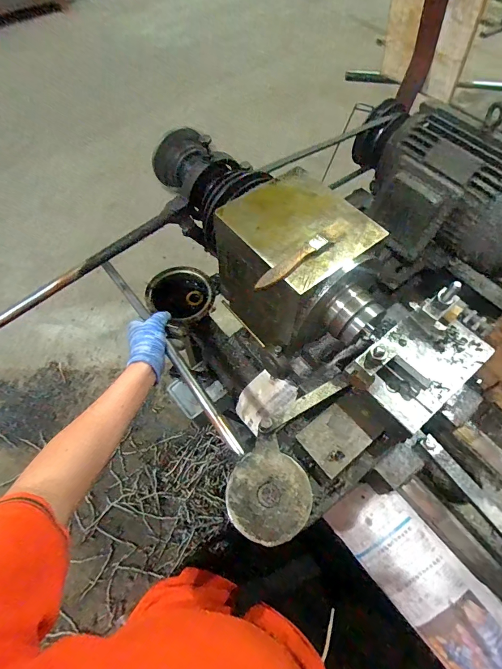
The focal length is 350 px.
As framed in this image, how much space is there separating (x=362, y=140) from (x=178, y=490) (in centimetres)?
114.1

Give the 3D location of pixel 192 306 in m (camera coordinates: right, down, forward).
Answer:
(-0.121, -0.057, 0.732)

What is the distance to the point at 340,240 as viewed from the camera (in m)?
0.441

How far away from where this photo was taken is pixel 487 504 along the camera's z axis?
1.387 feet

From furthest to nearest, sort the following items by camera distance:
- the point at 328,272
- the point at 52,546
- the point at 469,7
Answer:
the point at 469,7 > the point at 328,272 > the point at 52,546

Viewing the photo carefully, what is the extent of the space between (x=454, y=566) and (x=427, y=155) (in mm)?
636

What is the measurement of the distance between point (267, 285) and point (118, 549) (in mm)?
1142

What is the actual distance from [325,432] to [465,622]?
0.315 metres

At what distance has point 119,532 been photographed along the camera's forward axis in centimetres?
116.0

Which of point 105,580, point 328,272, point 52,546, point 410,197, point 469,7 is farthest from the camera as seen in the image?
point 105,580

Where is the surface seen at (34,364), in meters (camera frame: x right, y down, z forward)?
(-1.028, 0.141, 1.671)

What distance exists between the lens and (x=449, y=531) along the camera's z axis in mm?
443

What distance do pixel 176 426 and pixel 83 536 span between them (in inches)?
17.68

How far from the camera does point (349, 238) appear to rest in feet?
1.458

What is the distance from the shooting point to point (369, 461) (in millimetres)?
458

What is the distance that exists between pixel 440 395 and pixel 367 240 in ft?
0.716

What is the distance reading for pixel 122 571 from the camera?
1105 mm

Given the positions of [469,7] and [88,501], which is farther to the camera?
[88,501]

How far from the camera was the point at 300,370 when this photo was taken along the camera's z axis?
0.552m

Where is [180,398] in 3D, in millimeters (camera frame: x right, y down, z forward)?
(-141, 128, 703)

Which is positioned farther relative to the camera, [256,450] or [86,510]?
[86,510]

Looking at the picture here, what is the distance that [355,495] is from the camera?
1.817 feet
